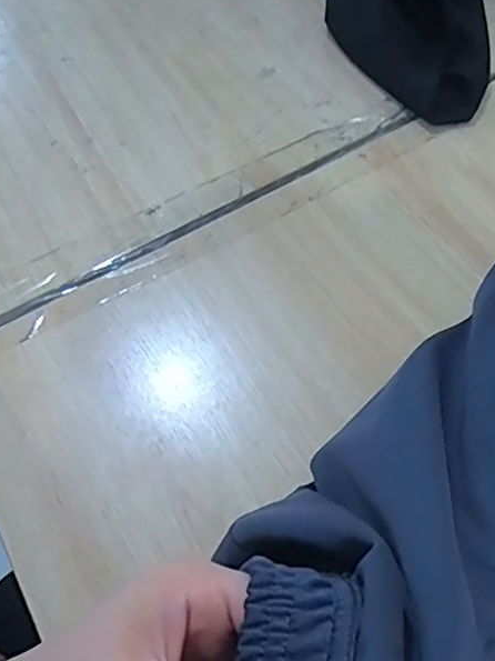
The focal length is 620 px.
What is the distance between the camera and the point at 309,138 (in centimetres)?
50.9

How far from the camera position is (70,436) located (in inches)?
15.87

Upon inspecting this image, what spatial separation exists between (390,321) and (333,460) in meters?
0.117

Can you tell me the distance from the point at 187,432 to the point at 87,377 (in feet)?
0.256

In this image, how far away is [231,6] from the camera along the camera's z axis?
0.599 metres

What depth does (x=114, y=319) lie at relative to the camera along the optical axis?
43.9cm

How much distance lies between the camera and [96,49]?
1.918 ft

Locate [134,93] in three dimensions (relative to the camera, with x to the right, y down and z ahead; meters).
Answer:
(-0.102, -0.214, 0.553)

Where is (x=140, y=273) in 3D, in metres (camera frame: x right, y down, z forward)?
(-0.078, -0.042, 0.456)

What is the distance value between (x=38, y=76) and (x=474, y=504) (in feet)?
1.658

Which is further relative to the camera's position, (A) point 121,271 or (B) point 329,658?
(A) point 121,271

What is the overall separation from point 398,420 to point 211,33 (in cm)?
42.3

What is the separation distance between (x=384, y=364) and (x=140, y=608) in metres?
0.247

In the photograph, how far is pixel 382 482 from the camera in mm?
333

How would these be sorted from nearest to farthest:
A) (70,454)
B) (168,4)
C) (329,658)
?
(329,658), (70,454), (168,4)

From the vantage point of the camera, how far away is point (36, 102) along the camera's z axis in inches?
21.34

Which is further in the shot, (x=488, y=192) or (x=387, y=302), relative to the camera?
(x=488, y=192)

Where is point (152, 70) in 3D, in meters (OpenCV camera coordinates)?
(-0.088, -0.240, 0.564)

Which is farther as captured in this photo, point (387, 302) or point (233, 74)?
point (233, 74)

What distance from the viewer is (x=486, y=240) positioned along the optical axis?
455mm

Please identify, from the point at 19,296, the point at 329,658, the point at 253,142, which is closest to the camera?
the point at 329,658

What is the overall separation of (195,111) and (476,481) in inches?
14.85

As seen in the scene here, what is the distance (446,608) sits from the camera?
11.52 inches
